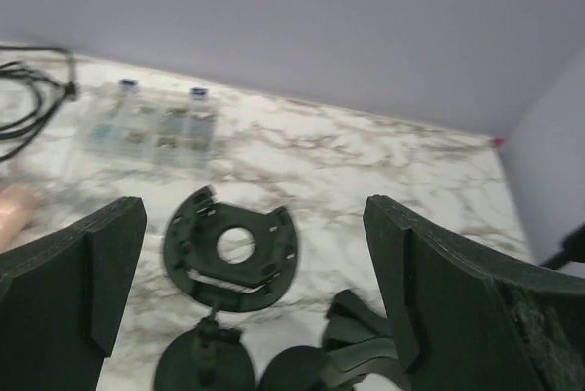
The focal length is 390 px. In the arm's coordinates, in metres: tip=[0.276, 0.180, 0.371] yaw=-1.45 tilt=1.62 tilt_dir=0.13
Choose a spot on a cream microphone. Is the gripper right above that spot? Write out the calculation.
Cream microphone: at (12, 209)
Spot straight below the gripper: below the image
Offset right in the image ≈ -0.270 m
Offset up in the image ≈ 0.185 m
Image right, in the arm's axes = (cos(yaw), sin(yaw)) = (cos(-1.45), sin(-1.45)) = (0.121, -0.993)
Image up, in the arm's axes = (-sin(yaw), cos(yaw)) = (0.993, 0.121)
Move = offset right × image right + offset up × image up = -0.270 × (0.121, -0.993) + 0.185 × (0.993, 0.121) = (0.151, 0.290) m
Target = tip + move = (0.276, 0.180) + (0.151, 0.290) = (0.427, 0.470) m
Distance to move = √(0.151² + 0.290²) = 0.327 m
Lined up (within 0.02 m)? 0.327 ≥ 0.02, so no
